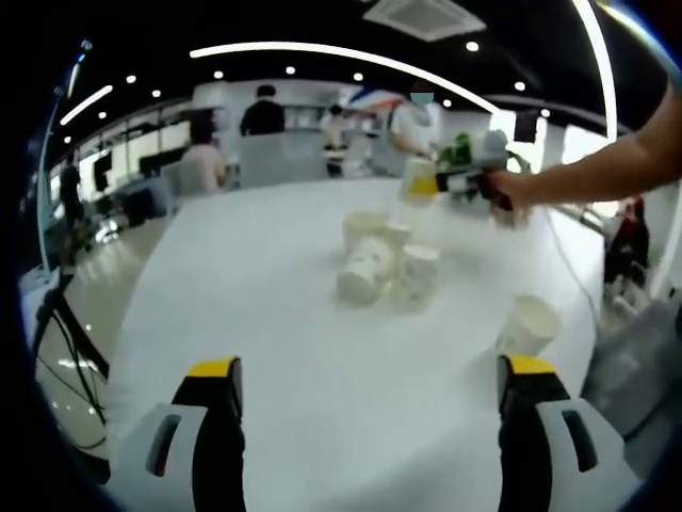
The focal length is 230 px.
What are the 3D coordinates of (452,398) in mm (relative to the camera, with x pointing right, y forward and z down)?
(92, 193, 141)

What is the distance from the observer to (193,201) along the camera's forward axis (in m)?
0.76

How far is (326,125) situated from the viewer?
3.49m

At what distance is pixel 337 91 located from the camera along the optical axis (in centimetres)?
396.6

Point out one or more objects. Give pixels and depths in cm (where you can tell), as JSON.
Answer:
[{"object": "tripod", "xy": [83, 339]}, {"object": "white table", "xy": [268, 321], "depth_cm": 27.0}, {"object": "single cup", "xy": [530, 323], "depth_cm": 18.1}]

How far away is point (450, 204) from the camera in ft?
2.86

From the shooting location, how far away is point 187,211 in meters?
0.64

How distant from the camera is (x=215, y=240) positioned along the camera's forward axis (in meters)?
0.45

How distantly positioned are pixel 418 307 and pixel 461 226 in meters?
0.43

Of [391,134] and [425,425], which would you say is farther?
[391,134]

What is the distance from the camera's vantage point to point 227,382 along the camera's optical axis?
0.07 meters

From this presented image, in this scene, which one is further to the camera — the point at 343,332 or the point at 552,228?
the point at 552,228

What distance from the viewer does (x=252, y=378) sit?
19.6 centimetres

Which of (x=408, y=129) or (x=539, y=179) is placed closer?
(x=539, y=179)

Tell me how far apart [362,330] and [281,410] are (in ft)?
0.46

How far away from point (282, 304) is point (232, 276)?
0.12 meters

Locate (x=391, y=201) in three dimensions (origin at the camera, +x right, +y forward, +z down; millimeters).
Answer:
(102, 816, -226)

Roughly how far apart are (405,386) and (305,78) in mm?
5387
